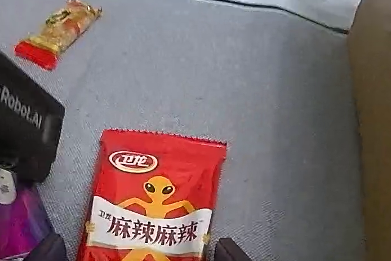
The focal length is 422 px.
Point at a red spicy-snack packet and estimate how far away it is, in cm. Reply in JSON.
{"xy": [150, 236], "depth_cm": 15.3}
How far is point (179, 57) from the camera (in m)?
0.27
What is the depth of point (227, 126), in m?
0.23
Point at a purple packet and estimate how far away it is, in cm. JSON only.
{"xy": [10, 213], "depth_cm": 18.2}
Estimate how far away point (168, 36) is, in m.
0.28
